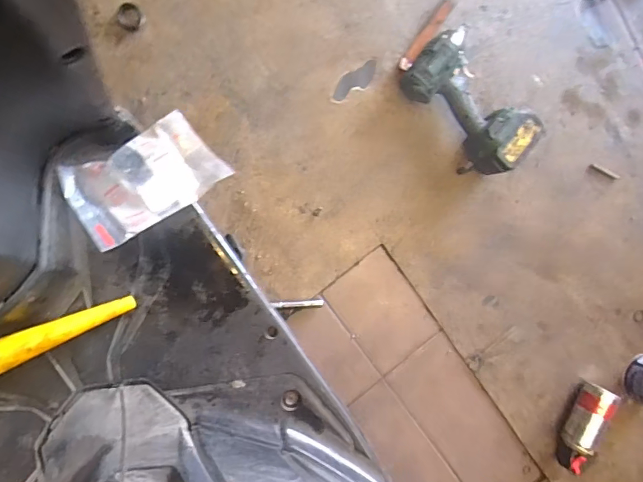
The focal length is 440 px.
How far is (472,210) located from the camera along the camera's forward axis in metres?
0.853

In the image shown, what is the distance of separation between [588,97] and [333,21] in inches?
22.48

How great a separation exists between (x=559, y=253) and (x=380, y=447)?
530 millimetres

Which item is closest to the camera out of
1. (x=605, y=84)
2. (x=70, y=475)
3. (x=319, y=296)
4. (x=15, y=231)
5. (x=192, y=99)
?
(x=15, y=231)

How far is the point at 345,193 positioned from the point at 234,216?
19.7 centimetres

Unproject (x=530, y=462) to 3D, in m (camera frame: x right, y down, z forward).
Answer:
(0.425, 0.451, 0.900)

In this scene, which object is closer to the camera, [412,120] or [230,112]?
[230,112]

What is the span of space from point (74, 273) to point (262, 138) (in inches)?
15.78

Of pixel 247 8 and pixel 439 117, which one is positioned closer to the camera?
pixel 247 8

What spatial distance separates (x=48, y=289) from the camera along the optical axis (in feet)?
1.325

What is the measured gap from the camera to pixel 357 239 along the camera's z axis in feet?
2.578

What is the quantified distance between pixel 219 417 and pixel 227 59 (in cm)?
55.2

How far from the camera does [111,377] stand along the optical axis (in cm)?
44.1

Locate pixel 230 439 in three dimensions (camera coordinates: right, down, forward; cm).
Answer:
(-8.7, 19.0, 42.3)

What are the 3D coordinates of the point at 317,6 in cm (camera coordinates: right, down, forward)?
(-0.7, -39.6, 74.6)

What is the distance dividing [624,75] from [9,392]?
1.202 m

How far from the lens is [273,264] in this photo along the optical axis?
29.70 inches

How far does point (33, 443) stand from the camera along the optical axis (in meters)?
0.423

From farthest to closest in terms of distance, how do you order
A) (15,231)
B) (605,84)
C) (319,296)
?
1. (605,84)
2. (319,296)
3. (15,231)

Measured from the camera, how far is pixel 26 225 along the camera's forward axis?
37.3 centimetres

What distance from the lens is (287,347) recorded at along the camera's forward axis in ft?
1.507

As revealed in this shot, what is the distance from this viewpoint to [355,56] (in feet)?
2.544

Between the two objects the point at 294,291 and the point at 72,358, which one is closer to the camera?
the point at 72,358
